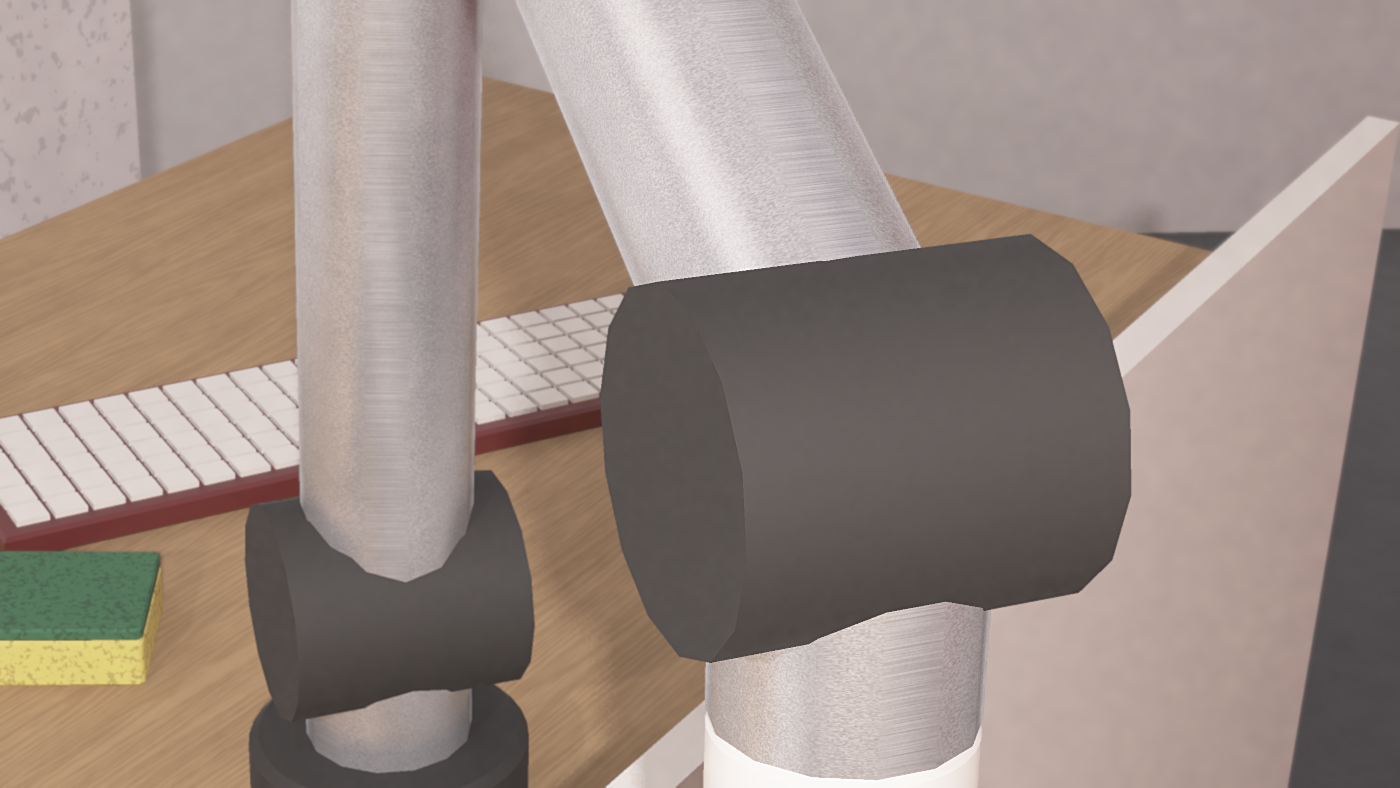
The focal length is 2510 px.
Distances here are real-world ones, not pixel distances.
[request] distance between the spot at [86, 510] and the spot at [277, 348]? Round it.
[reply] 0.2 metres
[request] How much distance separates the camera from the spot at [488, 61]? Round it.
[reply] 3.9 metres
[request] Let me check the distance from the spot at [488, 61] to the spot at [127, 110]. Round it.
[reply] 1.8 metres
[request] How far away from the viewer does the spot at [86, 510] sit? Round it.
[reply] 1.2 metres
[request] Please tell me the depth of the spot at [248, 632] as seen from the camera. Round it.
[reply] 1.2 metres
